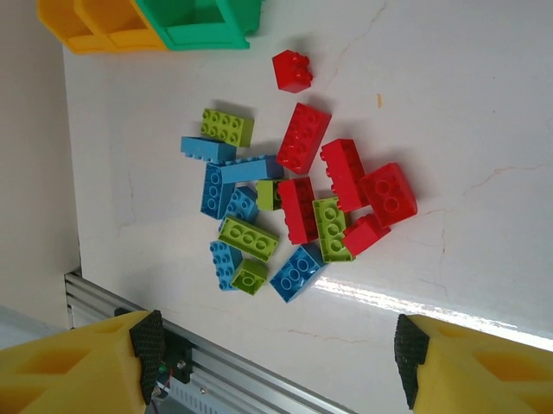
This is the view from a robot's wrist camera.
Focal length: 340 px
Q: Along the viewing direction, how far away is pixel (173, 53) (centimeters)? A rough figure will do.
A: 45cm
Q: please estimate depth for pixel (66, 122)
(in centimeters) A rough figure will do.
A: 71cm
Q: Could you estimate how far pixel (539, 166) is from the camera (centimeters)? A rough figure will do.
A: 24cm
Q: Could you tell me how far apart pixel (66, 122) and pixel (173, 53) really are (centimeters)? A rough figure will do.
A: 41cm
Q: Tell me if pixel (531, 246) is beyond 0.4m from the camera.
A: no
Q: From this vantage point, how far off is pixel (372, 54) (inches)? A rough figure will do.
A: 12in
